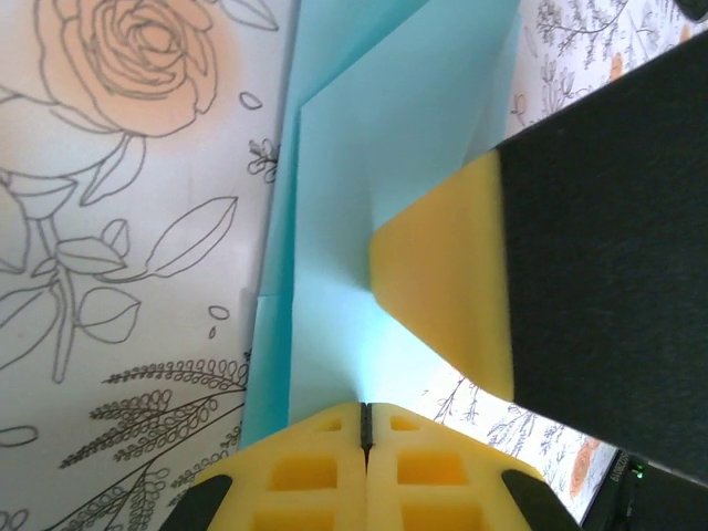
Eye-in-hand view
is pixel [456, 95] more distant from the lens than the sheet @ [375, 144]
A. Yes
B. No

A. Yes

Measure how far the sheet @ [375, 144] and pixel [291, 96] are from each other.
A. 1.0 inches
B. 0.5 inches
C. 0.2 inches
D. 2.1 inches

A. 1.0 inches

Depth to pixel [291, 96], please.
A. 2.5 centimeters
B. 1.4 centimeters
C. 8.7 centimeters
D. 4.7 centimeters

C. 8.7 centimeters

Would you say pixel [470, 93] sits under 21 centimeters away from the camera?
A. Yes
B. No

A. Yes

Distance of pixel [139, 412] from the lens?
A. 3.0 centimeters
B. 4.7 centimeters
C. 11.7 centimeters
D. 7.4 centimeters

D. 7.4 centimeters

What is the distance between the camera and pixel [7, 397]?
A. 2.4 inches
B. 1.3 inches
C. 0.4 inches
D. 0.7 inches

A. 2.4 inches

